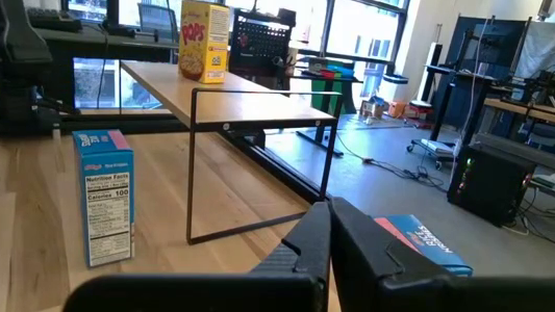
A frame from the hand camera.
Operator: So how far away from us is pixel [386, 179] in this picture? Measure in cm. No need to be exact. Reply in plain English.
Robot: In this image, the depth of pixel [386, 179] is roughly 303 cm.
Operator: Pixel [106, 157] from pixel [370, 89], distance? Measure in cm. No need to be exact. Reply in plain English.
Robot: Pixel [370, 89] lies at a distance from pixel [106, 157] of about 504 cm.
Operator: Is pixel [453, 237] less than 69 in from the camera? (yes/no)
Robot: No
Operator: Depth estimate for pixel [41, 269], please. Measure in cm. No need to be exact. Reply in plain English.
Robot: The range from the camera to pixel [41, 269] is 33 cm.
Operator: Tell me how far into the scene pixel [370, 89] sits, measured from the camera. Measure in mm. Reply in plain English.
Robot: Looking through the camera, pixel [370, 89] is about 5003 mm away.
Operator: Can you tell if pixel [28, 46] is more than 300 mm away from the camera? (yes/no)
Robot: Yes
